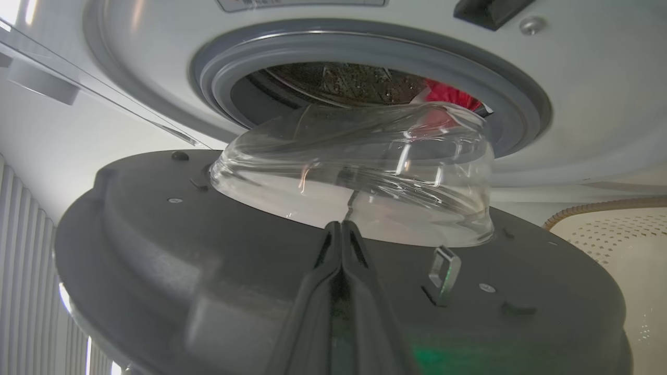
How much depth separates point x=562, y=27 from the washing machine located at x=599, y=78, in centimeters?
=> 2.3 cm
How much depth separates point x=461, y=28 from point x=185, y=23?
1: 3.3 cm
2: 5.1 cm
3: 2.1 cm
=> 1
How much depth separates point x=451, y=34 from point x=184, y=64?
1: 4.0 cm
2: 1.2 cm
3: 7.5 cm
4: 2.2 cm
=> 3
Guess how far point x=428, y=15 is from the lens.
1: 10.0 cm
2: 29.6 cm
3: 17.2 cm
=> 1
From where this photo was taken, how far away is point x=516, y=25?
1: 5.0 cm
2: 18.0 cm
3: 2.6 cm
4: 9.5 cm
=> 4
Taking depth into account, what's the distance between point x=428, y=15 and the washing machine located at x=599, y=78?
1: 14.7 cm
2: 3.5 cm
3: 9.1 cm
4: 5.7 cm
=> 3
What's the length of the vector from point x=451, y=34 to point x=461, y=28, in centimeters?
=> 0.5 cm
